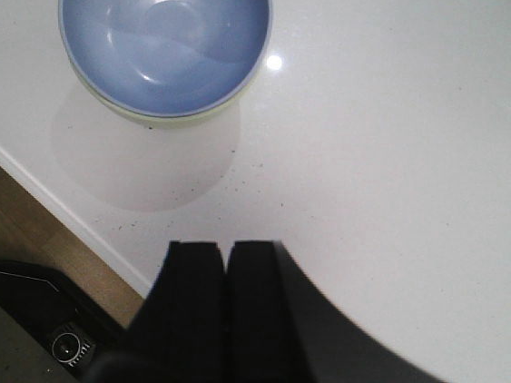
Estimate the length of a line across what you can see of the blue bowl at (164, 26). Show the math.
Physical span ≈ 13.0 cm
Opposite edges: (61, 32), (268, 32)
Apparent span = 268 − 61 = 207 px
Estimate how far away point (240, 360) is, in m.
0.077
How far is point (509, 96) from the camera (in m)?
0.367
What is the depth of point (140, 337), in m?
0.078
